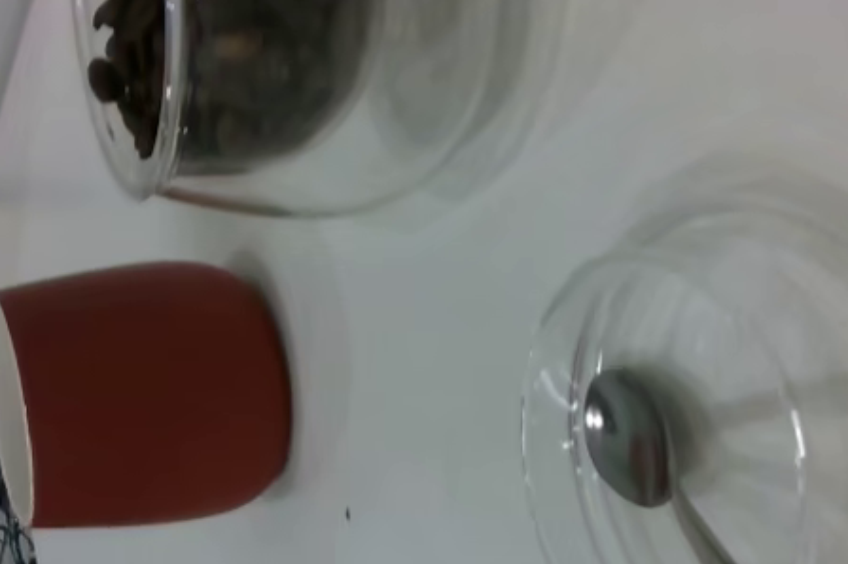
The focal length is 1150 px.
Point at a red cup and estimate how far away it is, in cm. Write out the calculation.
Position in the image: (142, 409)
Edge pixels: (124, 267), (156, 520)
Apparent size = sqrt((156 - 124)^2 + (520 - 267)^2) = 255 px
Actual size ≈ 8.7 cm
Distance from the camera = focal length * actual size / apparent size = 1150 * 8.7 / 255 = 39.2 cm
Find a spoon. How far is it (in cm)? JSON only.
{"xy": [627, 436], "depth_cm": 21.1}
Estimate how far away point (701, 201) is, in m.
0.21
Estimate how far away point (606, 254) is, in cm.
23.2
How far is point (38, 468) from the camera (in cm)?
36.0
